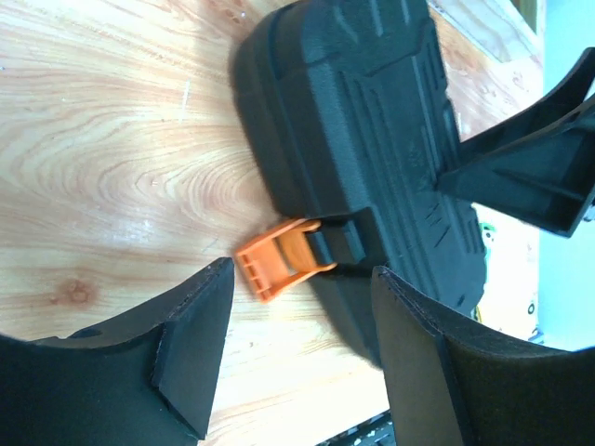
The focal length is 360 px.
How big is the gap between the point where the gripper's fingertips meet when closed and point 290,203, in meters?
0.07

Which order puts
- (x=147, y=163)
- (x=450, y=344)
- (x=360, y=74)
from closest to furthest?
(x=450, y=344) → (x=147, y=163) → (x=360, y=74)

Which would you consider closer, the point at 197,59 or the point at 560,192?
the point at 197,59

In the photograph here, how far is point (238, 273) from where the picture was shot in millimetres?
209

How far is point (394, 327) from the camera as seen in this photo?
0.11m

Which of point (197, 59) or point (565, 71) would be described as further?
point (565, 71)

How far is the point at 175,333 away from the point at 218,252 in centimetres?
11.9

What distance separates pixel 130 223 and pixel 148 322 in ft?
0.33

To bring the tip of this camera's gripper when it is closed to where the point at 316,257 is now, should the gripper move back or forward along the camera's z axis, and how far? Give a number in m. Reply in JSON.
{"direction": "forward", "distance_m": 0.068}

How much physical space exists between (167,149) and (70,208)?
5.2 centimetres

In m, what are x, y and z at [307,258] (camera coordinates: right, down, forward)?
(0.002, 0.020, 0.221)

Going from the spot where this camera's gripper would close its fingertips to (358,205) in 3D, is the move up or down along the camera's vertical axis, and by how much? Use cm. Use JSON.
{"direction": "up", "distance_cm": 2.9}

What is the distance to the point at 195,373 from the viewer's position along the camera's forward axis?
0.10 metres

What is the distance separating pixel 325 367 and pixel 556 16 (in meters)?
0.88

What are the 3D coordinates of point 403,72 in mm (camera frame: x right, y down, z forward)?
(61, -93, 218)

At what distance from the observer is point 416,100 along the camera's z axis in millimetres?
226

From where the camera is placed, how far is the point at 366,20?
198 mm

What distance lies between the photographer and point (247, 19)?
0.21 meters

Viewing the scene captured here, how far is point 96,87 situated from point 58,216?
5.8 centimetres

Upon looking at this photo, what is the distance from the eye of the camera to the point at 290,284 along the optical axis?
0.728 ft

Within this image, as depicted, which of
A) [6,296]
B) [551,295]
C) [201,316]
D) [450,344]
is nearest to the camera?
[450,344]

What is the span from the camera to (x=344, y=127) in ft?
0.61

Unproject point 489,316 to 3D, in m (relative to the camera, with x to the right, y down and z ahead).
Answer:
(0.249, 0.120, 0.481)

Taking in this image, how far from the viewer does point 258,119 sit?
201 millimetres

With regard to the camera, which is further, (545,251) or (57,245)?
(545,251)

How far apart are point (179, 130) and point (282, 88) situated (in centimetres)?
5.6

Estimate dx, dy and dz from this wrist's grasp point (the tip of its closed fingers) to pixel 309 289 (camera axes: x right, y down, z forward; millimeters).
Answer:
(5, 24, 96)
